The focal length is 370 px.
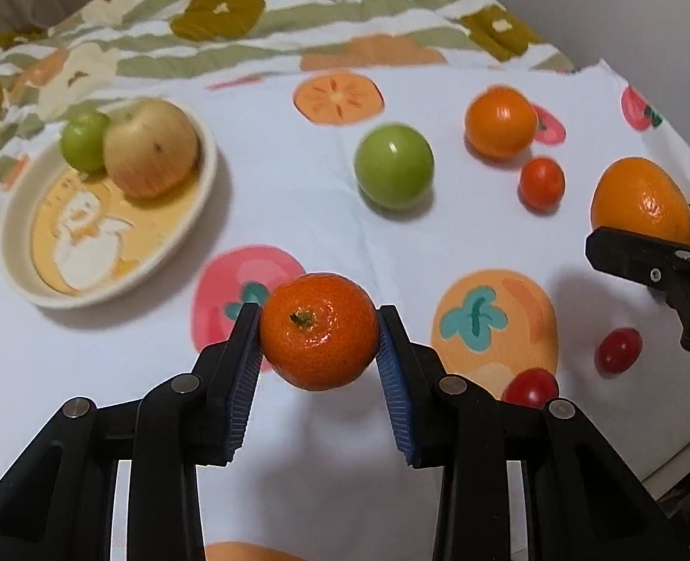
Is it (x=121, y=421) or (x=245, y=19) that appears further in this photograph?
(x=245, y=19)

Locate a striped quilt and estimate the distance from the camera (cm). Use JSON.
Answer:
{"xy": [262, 25], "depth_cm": 66.0}

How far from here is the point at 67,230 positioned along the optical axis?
233 millimetres

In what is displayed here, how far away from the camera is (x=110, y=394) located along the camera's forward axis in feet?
0.620

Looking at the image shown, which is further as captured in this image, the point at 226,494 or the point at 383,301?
the point at 383,301

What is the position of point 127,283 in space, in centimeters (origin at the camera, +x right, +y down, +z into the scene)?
(-12.3, 0.6, 18.6)

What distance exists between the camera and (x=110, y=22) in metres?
0.769

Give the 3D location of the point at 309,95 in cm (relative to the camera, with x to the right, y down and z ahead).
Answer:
(-3.1, -16.7, 30.9)

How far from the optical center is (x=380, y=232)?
24.5 cm

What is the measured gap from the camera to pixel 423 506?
16.9 cm

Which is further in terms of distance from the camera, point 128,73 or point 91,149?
point 128,73

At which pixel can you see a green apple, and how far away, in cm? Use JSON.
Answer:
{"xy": [393, 166], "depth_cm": 21.6}

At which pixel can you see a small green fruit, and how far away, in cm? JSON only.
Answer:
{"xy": [84, 138], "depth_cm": 22.4}

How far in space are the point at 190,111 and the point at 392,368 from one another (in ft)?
0.836

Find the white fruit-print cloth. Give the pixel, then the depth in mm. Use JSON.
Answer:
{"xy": [310, 195], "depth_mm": 257}

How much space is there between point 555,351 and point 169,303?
0.808ft

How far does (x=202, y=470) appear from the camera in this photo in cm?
17.5

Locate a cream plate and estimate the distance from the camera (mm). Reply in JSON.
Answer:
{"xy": [20, 261], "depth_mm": 204}

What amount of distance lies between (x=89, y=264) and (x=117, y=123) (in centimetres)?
10.3

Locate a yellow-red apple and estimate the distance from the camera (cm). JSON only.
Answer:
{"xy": [151, 148], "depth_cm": 20.6}

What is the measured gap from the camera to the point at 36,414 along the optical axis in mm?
175

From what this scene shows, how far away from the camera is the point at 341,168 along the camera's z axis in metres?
0.269

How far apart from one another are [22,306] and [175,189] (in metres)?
0.159
